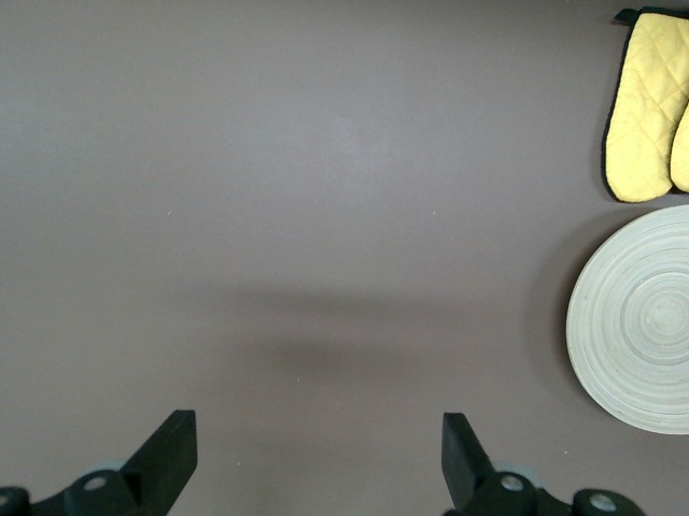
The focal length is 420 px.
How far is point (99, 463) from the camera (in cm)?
58.3
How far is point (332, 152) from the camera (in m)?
0.529
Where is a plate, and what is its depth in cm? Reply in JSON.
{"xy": [628, 314], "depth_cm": 53.9}
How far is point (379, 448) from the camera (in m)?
0.579
